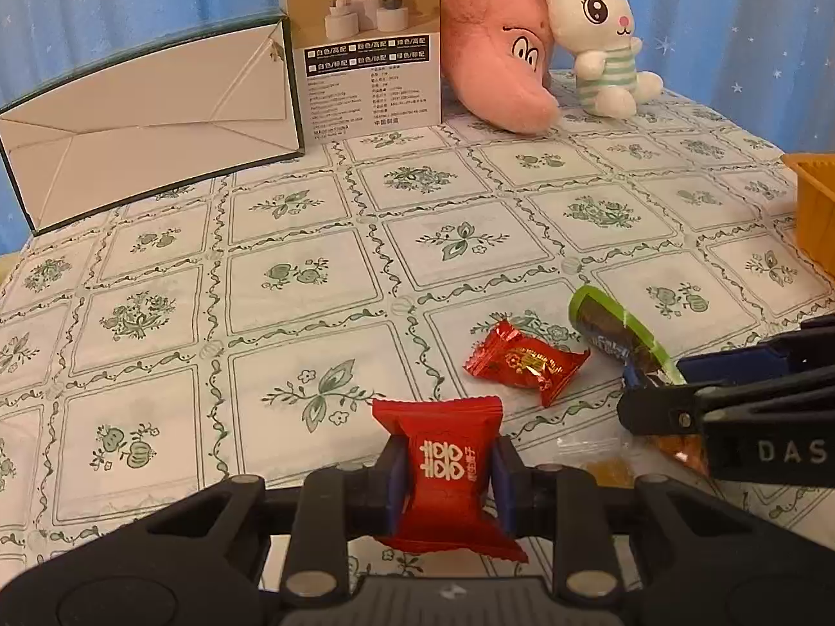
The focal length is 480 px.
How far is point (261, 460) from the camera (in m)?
0.180
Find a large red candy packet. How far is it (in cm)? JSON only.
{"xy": [451, 435], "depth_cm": 14.1}
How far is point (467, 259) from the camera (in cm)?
26.9
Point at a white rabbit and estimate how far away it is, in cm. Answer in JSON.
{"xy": [591, 15], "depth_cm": 37.0}
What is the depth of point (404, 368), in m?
0.216
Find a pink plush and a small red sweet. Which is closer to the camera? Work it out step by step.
Pink plush: at (494, 21), depth: about 38.3 cm
Small red sweet: at (509, 357), depth: about 20.4 cm
Compare the depths: 20.4 < 38.3
Closer to the camera: small red sweet
